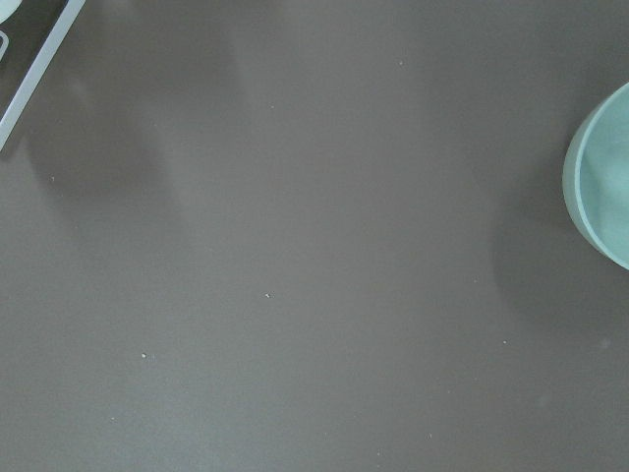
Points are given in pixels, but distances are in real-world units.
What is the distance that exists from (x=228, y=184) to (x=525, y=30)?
0.246 meters

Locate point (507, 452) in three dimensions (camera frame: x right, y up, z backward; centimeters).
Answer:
(15.5, -17.3, -36.8)

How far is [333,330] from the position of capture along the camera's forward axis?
35.9 centimetres

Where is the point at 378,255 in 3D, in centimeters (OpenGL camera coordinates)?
(4.9, -1.3, -35.2)

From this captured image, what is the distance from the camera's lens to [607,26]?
1.086ft

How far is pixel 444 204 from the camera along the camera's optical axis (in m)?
0.347

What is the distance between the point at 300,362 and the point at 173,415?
0.112 m

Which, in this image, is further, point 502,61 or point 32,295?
point 32,295

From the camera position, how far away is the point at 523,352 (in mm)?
358

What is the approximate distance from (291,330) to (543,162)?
0.230 meters

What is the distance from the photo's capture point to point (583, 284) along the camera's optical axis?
1.155ft

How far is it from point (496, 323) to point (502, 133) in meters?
0.145

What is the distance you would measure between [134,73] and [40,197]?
0.119 meters

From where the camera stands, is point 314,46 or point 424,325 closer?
point 314,46

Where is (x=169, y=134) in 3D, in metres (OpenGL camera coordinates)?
(-0.109, 0.079, -0.344)

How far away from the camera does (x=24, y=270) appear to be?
357 millimetres

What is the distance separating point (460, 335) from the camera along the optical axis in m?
0.358

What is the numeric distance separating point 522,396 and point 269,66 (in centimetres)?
32.2

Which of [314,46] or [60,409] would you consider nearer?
[314,46]

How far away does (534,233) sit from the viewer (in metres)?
0.348

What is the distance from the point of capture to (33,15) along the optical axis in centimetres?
32.9
